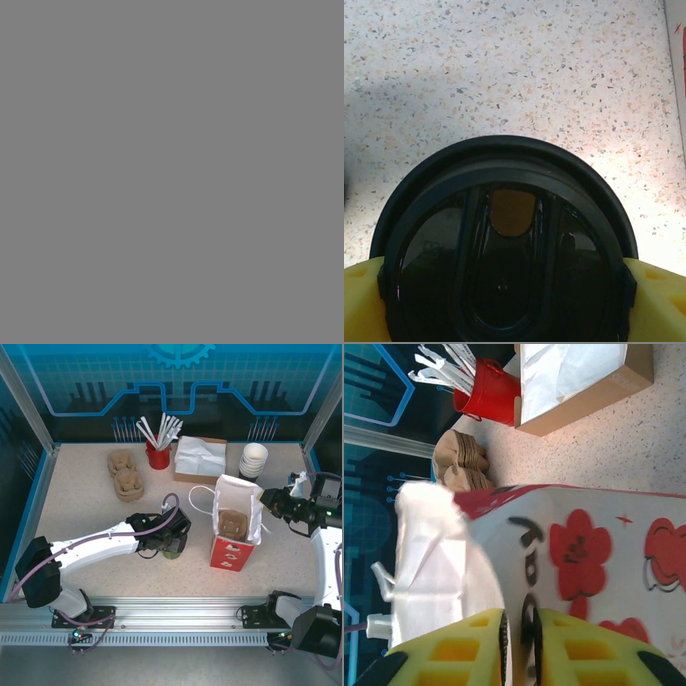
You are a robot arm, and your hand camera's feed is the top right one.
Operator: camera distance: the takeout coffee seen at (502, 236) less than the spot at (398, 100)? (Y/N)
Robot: Y
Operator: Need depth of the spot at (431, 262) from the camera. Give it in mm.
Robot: 81
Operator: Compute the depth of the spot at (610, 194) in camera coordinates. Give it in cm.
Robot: 9.6
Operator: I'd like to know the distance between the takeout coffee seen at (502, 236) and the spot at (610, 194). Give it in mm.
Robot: 37
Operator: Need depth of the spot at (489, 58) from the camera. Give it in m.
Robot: 0.210
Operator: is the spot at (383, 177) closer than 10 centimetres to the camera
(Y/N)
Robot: N
